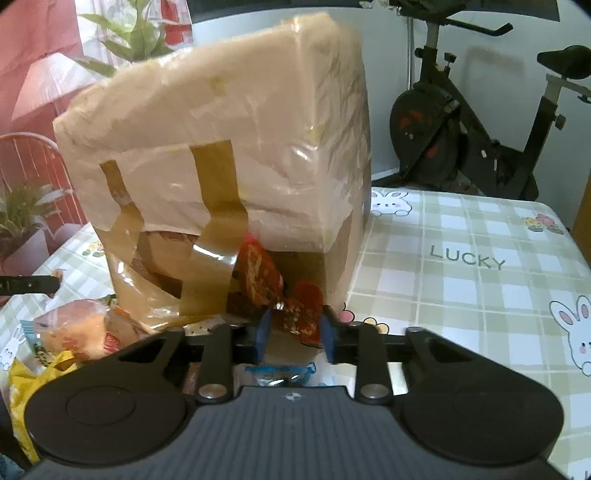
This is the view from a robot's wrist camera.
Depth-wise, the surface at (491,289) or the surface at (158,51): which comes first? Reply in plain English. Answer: Of the two, the surface at (491,289) and the surface at (158,51), the one nearest the camera is the surface at (491,289).
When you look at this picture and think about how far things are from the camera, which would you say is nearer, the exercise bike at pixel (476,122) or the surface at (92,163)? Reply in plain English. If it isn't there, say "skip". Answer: In the depth comparison of the exercise bike at pixel (476,122) and the surface at (92,163), the closer one is the surface at (92,163).
